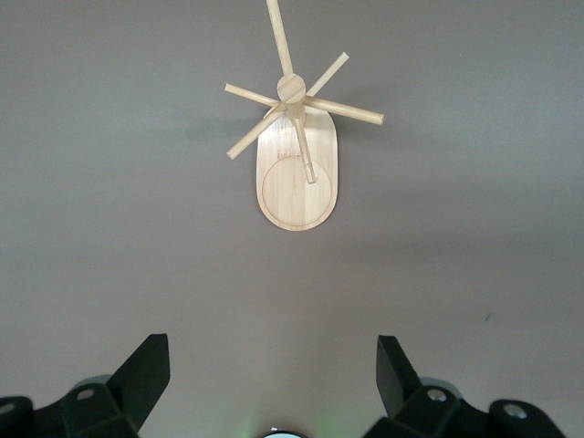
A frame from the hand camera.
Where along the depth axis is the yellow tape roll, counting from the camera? I can't see the yellow tape roll here.
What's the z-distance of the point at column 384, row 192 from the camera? 61.1 cm.
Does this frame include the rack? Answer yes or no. Yes.
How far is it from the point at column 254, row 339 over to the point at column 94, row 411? 60.2 cm.
